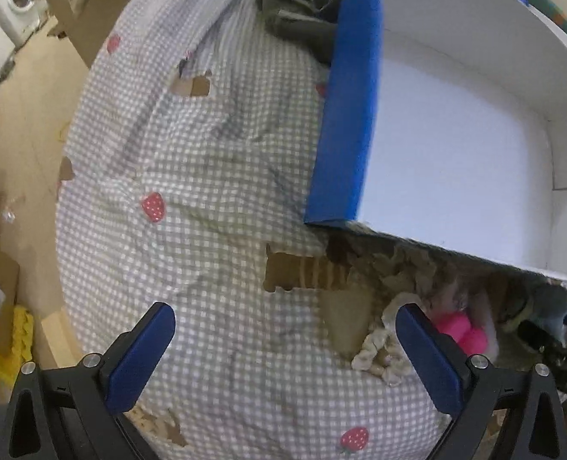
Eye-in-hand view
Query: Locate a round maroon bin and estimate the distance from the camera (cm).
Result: not in frame
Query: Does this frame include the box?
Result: yes
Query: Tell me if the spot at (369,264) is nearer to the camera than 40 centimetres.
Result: yes
